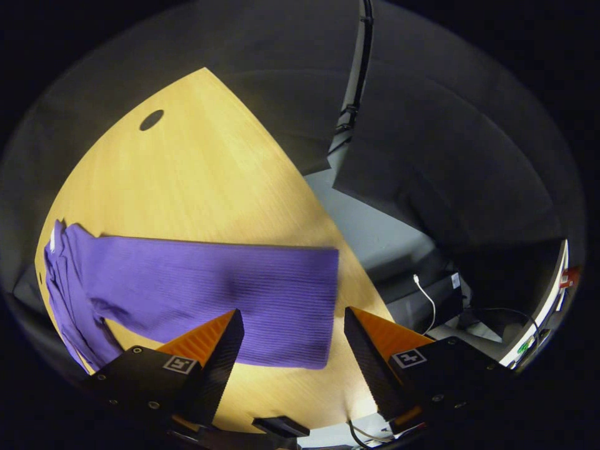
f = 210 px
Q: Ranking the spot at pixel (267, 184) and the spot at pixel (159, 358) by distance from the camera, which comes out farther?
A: The spot at pixel (267, 184)
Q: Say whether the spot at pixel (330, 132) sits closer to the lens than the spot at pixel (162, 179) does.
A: No
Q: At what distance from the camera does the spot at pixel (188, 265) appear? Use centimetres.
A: 16.7 cm
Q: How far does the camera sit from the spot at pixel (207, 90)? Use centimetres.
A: 23.3 cm
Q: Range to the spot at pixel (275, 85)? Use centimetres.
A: 39.4 cm
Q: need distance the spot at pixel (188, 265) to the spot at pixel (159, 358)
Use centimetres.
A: 12.4 cm
